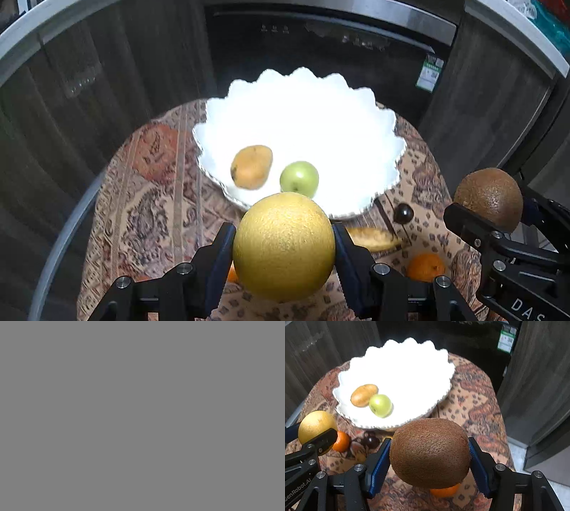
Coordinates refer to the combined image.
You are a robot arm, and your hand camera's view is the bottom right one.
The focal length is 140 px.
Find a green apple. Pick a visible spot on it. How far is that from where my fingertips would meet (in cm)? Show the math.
Where the fingertips would meet: at (430, 441), depth ≈ 12.9 cm
Green apple: at (380, 405), depth ≈ 26.7 cm
Ahead = object depth − fingertip depth = 26.7 − 12.9 = 13.8 cm
Right of the fingertips ≈ -9.9 cm
Down from the fingertips ≈ -3.1 cm
Distance = √(ahead² + right² + down²) = √(13.8² + (-9.9)² + (-3.1)²) = 17.3 cm
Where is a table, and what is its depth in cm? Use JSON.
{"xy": [472, 405], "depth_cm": 30.3}
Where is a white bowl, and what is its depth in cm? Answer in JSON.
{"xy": [404, 369], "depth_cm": 37.7}
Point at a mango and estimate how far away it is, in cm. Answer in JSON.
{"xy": [364, 395], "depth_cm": 29.4}
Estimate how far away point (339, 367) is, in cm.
44.3
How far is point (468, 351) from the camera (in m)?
0.444
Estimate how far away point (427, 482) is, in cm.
7.9
